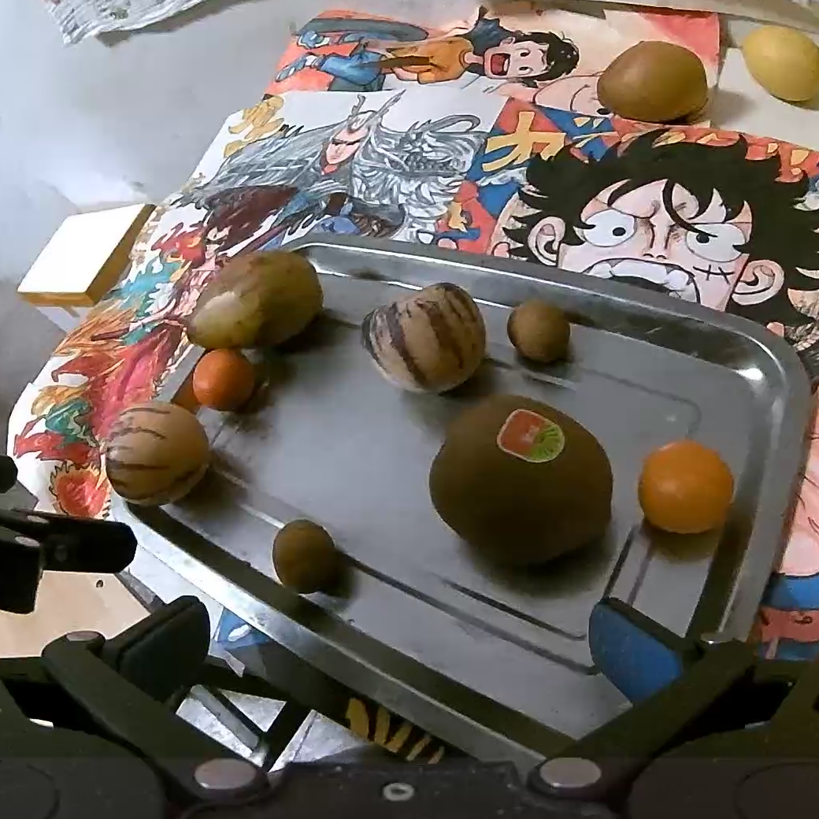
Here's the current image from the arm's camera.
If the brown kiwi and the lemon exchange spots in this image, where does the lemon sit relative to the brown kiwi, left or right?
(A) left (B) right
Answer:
(A) left
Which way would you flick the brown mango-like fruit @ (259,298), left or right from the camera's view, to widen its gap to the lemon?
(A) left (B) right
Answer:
(A) left
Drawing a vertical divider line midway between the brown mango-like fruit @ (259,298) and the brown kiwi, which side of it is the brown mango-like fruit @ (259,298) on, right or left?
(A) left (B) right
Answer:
(A) left
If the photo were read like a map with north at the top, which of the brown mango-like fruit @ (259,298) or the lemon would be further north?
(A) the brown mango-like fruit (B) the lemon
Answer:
(B) the lemon
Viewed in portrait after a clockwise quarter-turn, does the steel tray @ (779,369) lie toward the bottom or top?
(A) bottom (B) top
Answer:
(A) bottom
